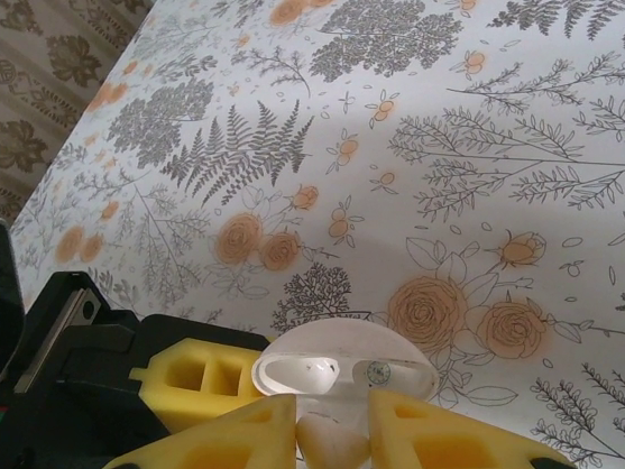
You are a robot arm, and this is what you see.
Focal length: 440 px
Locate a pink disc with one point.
The camera can't see the pink disc from here.
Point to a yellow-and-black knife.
No yellow-and-black knife in view, so I can't say.
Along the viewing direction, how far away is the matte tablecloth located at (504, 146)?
Roughly 24 cm from the viewpoint.
